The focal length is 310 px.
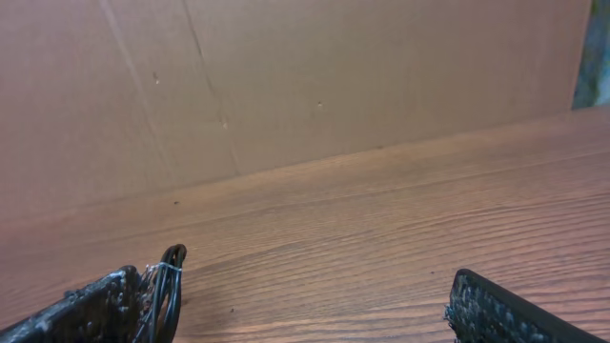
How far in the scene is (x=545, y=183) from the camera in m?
0.411

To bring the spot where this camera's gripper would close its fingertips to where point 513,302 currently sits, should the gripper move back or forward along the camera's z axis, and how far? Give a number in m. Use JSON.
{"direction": "back", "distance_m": 0.025}

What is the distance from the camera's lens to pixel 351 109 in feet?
1.969

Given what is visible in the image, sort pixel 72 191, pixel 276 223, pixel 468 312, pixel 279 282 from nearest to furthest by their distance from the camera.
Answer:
pixel 468 312 < pixel 279 282 < pixel 276 223 < pixel 72 191

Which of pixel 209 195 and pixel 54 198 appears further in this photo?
pixel 54 198

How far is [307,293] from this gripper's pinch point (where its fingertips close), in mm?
256

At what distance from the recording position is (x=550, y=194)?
38.9cm

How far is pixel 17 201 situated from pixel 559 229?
3.284ft

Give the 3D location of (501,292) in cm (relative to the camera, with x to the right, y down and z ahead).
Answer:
(4.9, 3.0, 7.5)

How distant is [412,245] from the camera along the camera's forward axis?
1.187 ft

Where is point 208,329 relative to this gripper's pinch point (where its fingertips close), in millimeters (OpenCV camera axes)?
(-97, 130, 223)

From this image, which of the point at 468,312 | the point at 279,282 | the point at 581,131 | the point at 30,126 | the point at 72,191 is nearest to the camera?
the point at 468,312

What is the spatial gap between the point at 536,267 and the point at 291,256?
10.22 inches

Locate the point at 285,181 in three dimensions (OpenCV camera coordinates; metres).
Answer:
(-0.032, 0.022, 0.585)

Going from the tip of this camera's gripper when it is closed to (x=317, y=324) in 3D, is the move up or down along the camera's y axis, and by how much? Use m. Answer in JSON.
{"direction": "down", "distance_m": 0.113}

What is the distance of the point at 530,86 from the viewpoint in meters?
0.576

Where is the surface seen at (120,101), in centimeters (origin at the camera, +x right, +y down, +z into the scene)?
(-35.6, -13.5, 60.2)

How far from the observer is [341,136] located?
623 millimetres

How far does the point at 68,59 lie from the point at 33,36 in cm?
6.3

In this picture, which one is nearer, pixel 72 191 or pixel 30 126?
pixel 30 126

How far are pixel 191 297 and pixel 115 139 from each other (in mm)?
430

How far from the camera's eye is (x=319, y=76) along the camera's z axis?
0.576m

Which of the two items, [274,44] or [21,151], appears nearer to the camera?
[274,44]

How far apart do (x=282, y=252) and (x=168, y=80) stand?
0.404m

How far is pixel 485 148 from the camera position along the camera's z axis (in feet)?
1.748

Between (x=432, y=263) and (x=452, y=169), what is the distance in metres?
0.217

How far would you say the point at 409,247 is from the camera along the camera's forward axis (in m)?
0.359
